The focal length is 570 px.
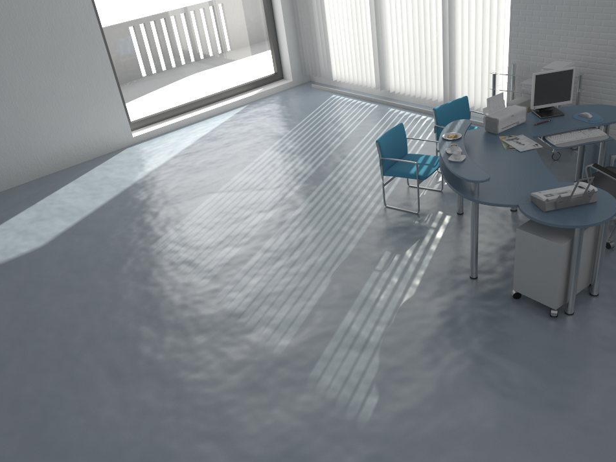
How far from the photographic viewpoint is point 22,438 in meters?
3.75

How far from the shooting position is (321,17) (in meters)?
9.09

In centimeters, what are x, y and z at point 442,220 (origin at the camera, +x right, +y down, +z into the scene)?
(126, -10, 544)

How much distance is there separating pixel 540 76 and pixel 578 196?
171 centimetres

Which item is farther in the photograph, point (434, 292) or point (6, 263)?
point (6, 263)

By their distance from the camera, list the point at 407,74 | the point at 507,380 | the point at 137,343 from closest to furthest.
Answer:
the point at 507,380 → the point at 137,343 → the point at 407,74

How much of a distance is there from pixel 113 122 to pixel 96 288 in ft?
12.5

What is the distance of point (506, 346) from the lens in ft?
12.8

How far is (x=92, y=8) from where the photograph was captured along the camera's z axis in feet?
25.0

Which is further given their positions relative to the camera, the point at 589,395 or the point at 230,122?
the point at 230,122

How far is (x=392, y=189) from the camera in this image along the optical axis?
613 centimetres

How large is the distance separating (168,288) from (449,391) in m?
2.62

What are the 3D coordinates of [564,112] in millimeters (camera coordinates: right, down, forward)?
(2357, -1089, 5331)

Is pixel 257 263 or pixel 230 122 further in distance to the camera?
pixel 230 122

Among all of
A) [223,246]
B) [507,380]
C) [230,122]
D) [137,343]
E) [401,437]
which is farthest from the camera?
[230,122]

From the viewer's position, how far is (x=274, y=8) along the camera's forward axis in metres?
9.51

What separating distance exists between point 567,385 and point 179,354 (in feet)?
8.75

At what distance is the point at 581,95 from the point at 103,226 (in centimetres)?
533

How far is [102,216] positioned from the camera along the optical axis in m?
6.55

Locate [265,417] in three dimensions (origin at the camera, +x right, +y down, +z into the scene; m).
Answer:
(-0.27, 1.19, 3.64)

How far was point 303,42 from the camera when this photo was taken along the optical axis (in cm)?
964

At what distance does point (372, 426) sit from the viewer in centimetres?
347

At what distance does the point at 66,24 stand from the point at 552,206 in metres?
6.52
